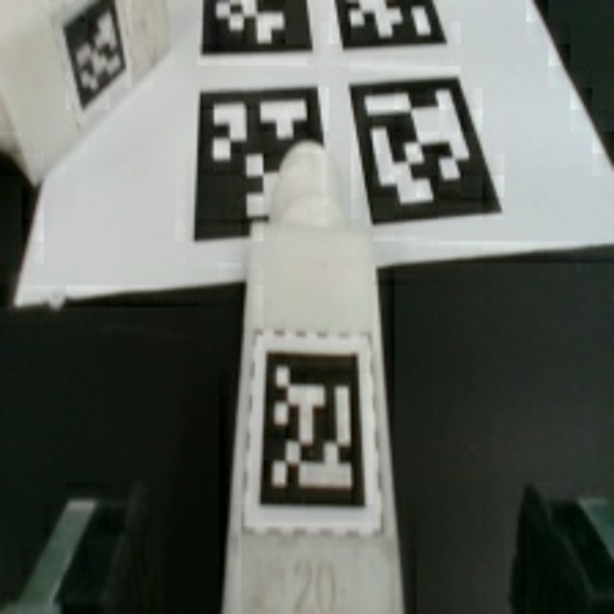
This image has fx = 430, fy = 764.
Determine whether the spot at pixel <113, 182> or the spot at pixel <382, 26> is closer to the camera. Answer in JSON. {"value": "spot at pixel <113, 182>"}
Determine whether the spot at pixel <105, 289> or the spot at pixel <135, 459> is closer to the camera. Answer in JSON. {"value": "spot at pixel <135, 459>"}
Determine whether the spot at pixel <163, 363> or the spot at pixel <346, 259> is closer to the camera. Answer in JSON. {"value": "spot at pixel <346, 259>"}
